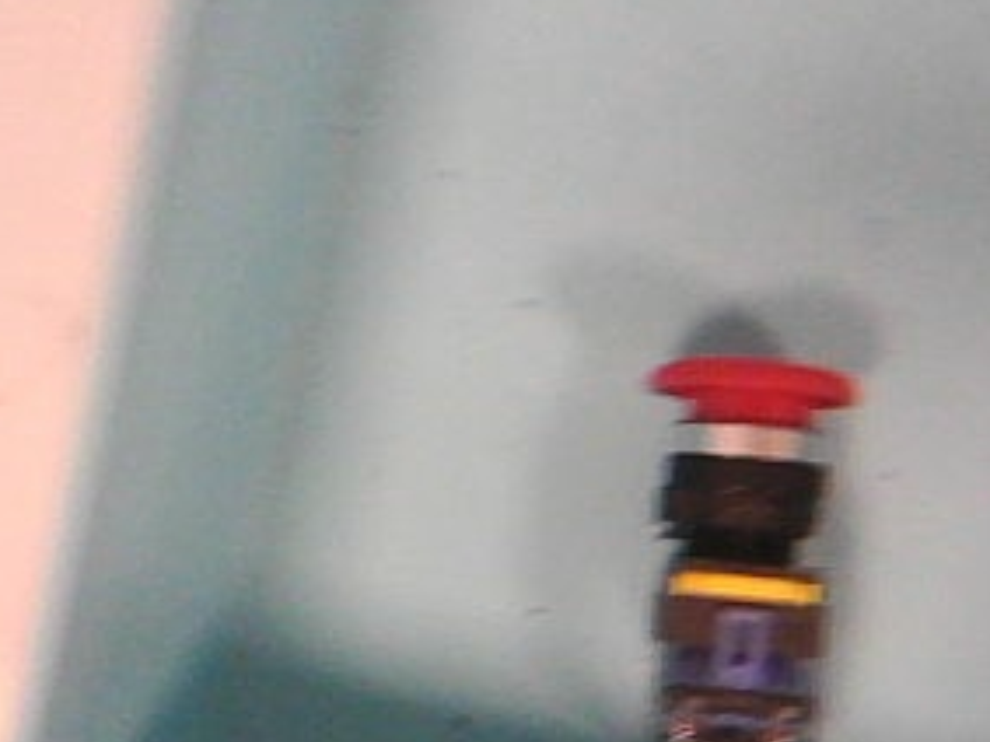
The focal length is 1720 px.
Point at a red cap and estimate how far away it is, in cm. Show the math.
Location: (725, 386)
Endpoints: (651, 384), (854, 399)
Size in pixels = √((854 - 651)² + (399 - 384)²) = 204 px
Physical size ≈ 3.6 cm
Depth = focal length × physical size / size in pixels = 1720 × 3.6 / 204 = 30.4 cm
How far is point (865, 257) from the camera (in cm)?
34.3
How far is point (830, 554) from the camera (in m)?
0.342
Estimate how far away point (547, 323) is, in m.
0.345
